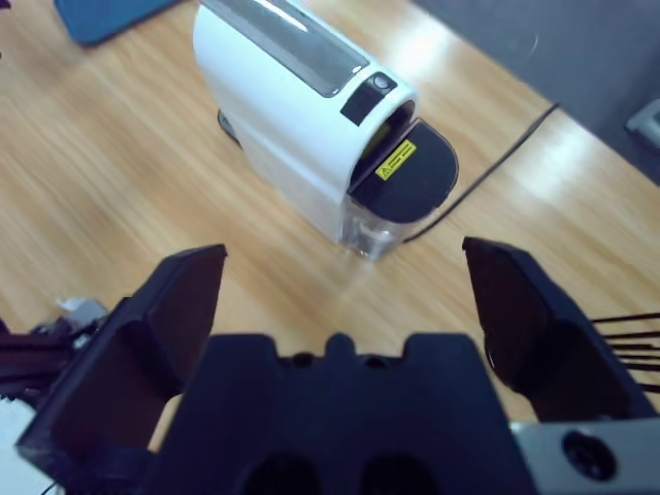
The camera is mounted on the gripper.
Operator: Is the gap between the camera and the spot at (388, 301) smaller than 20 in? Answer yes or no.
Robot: yes
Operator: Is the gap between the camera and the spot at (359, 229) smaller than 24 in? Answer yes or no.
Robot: yes
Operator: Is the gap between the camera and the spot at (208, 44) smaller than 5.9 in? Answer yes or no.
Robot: no
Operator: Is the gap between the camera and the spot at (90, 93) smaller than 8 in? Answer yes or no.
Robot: no
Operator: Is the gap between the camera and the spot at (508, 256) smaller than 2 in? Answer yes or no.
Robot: no
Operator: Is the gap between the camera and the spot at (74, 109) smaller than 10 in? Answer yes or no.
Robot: no
